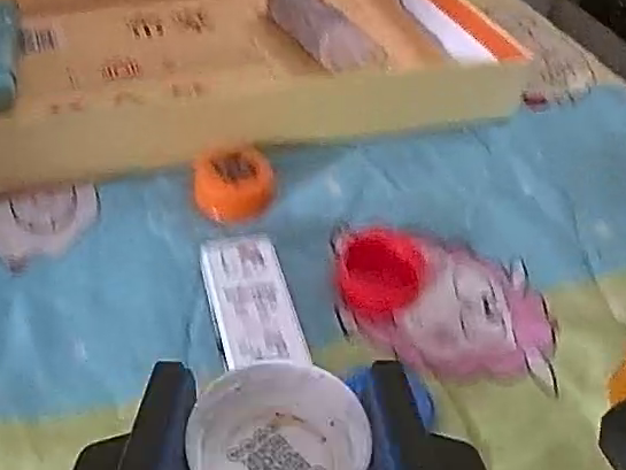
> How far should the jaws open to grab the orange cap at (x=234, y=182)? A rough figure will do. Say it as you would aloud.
three centimetres
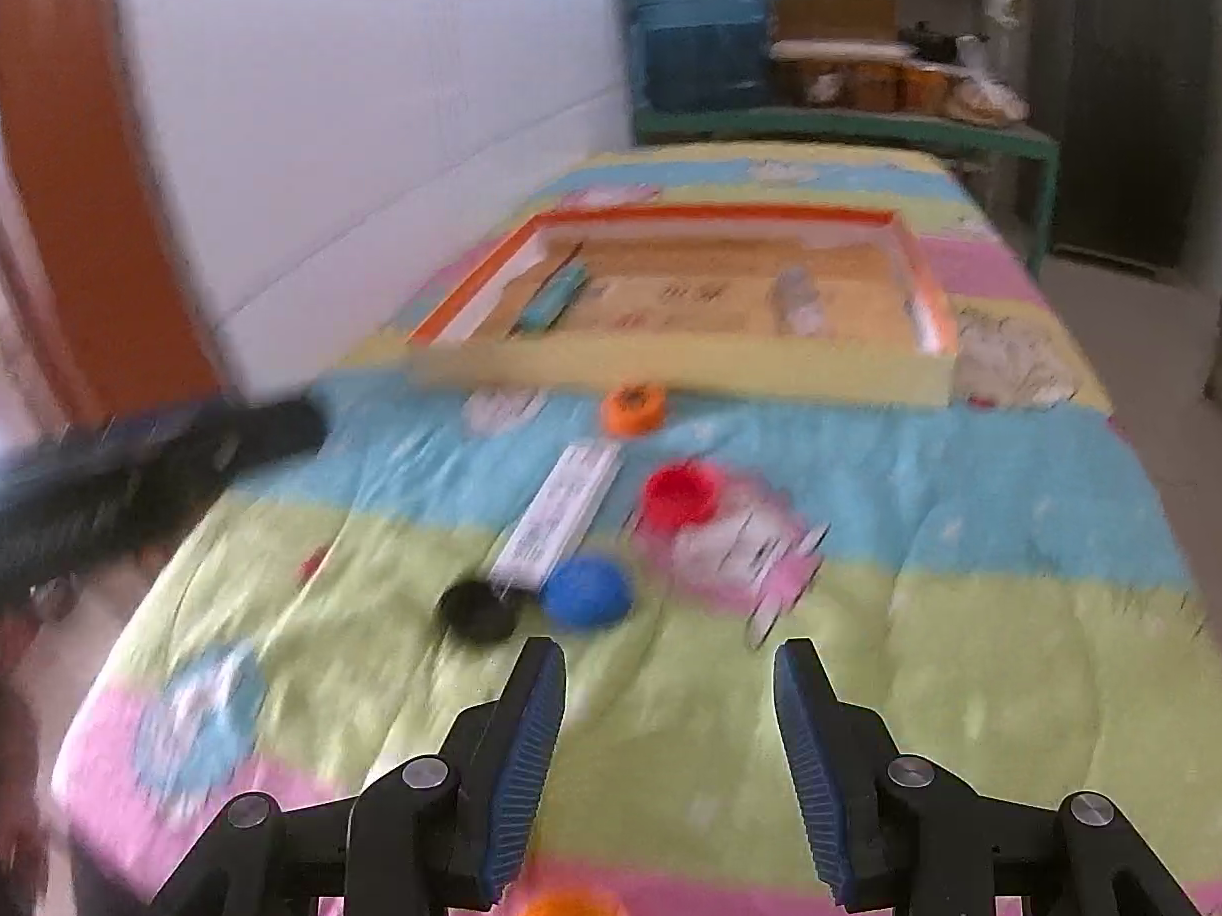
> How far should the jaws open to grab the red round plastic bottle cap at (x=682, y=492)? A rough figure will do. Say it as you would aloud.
three centimetres
